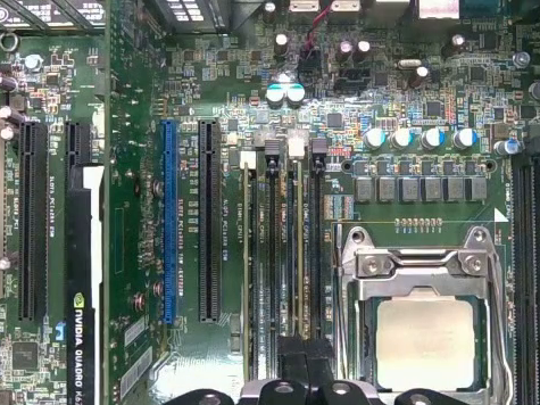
depth from camera for the point at (39, 303)
No need to be exact. Tell me briefly. Answer: Approximately 21 cm.
i need the depth for the point at (492, 118)
No need to be exact. Tell me briefly. Answer: The point at (492, 118) sits about 21 cm away.
Checking: how far is the point at (149, 271) from my camera right now? No need to be exact. Tell me briefly. Answer: About 18 cm.
